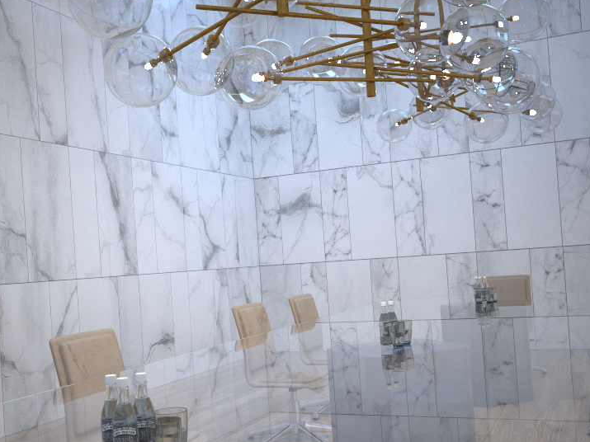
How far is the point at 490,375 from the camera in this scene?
2566mm

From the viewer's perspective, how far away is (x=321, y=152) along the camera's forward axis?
33.1ft

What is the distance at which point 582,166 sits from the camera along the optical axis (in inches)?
348

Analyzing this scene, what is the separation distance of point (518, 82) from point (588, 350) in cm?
116

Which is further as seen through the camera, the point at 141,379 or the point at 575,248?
the point at 575,248

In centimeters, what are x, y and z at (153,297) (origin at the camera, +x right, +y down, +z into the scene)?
(-153, 83, 786)

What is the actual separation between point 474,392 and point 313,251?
782 cm

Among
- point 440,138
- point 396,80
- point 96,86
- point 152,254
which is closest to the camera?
point 396,80

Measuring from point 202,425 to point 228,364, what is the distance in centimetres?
122

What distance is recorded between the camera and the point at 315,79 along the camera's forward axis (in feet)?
11.2

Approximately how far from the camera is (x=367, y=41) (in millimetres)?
3575

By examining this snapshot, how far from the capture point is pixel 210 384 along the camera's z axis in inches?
107

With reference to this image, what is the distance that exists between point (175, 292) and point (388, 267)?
9.71ft

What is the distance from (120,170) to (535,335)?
4.99 m

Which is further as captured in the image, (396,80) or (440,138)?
(440,138)

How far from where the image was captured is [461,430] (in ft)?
5.92

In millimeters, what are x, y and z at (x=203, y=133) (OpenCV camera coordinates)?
(-1155, -1105, 9221)

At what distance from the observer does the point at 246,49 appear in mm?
3225

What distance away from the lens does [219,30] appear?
293 centimetres

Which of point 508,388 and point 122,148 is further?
point 122,148

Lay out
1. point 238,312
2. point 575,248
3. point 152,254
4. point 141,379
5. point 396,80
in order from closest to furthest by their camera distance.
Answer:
point 141,379 → point 396,80 → point 238,312 → point 152,254 → point 575,248

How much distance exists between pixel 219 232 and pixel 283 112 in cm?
207

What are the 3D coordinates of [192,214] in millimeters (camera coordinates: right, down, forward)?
(-1237, -75, 8796)
